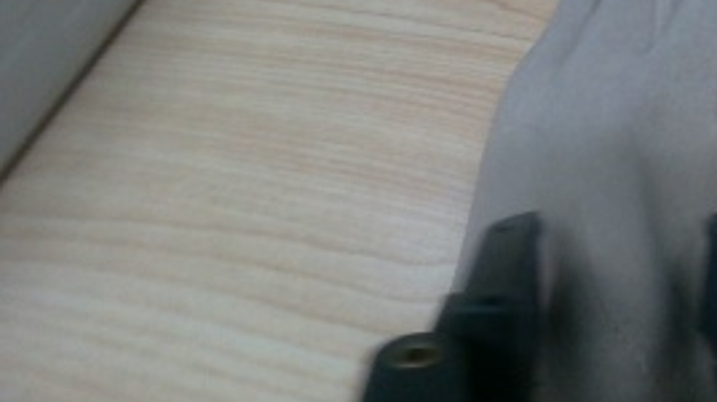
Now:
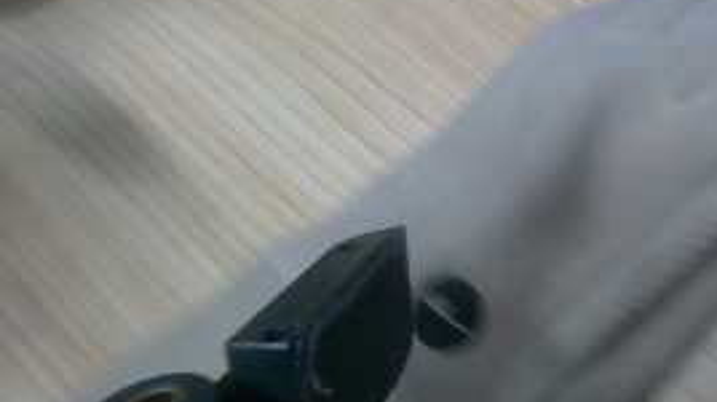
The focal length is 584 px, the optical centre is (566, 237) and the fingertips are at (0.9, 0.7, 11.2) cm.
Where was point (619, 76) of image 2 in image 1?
[634, 122]
